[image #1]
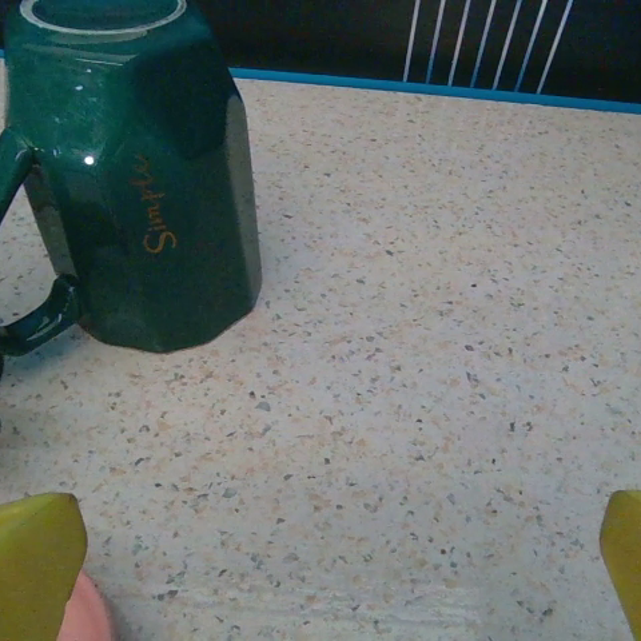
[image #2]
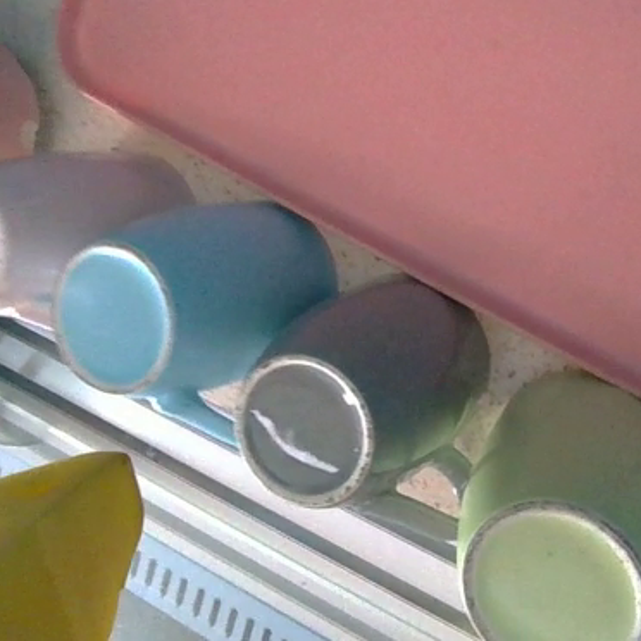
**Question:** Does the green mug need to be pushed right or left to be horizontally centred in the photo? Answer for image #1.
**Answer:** right

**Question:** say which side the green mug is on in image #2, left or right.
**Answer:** right

